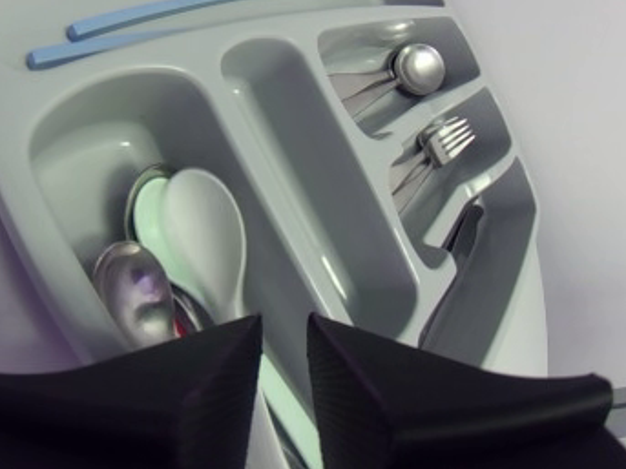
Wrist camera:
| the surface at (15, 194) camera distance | 3.1 inches |
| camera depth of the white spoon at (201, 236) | 5.0 inches |
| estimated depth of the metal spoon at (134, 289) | 4.5 inches |
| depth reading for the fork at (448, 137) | 12.6 inches |
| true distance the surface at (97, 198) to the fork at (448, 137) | 10.9 inches |
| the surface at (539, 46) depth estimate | 19.3 inches |
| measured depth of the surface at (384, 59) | 11.4 inches |
